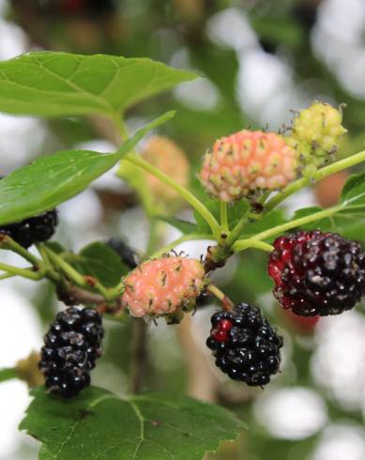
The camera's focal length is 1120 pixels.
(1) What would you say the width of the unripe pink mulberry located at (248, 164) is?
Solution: 12 millimetres.
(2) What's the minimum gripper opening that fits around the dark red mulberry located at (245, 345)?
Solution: 14 millimetres.
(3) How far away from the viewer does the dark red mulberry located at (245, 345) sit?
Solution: 228 millimetres.
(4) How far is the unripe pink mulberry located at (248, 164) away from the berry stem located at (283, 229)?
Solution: 18 millimetres.
